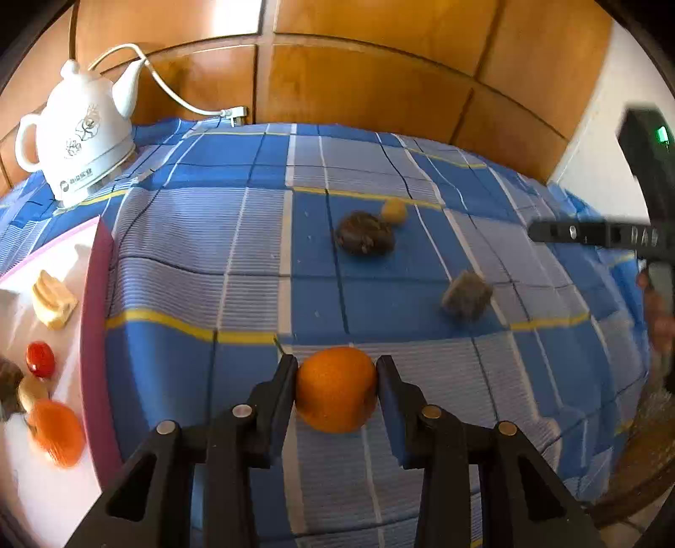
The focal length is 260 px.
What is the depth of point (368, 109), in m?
0.375
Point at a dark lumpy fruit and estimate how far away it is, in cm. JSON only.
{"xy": [362, 232], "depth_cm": 18.3}
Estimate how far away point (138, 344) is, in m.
0.108
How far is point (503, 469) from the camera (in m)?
0.046
